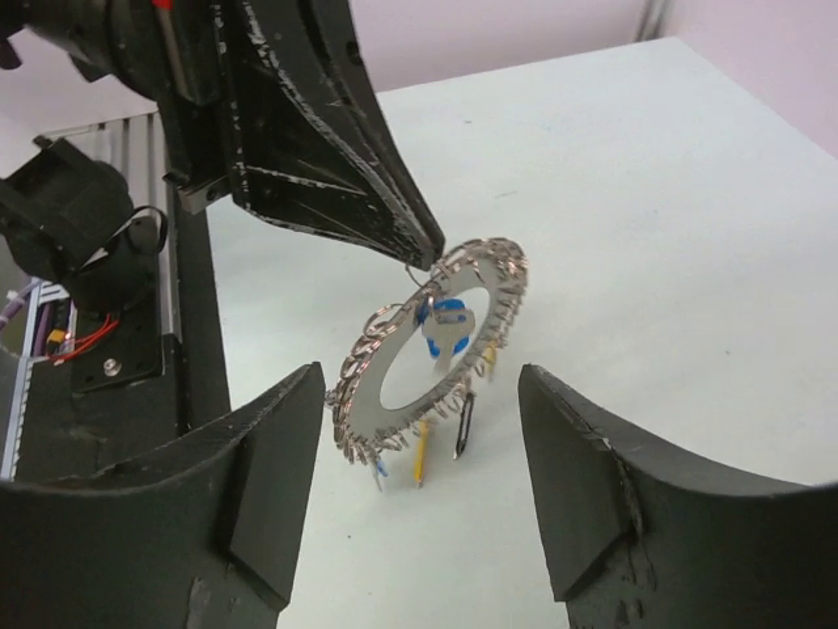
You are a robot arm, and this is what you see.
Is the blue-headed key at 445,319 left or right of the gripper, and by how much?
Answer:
11 mm to the right.
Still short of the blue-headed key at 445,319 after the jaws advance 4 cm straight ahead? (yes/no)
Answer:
Yes.
